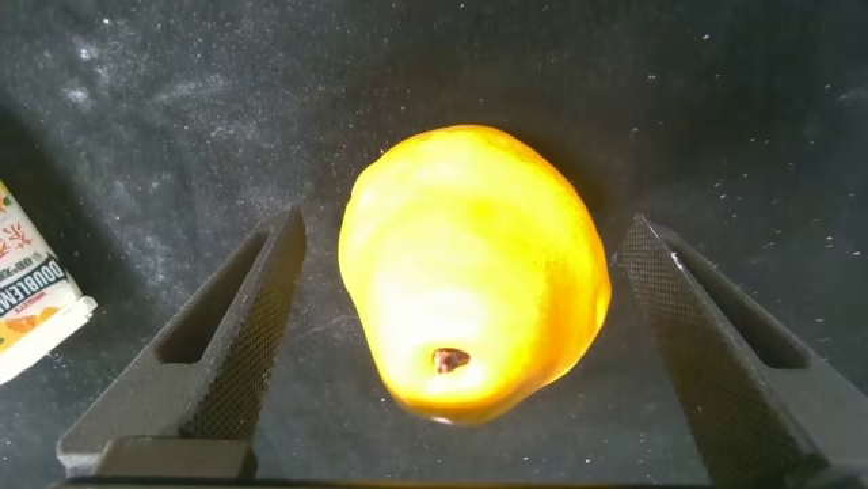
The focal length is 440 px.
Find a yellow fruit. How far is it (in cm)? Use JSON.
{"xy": [471, 256], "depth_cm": 8.9}
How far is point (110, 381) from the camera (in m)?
0.16
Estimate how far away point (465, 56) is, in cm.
11.3
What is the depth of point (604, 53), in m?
0.11
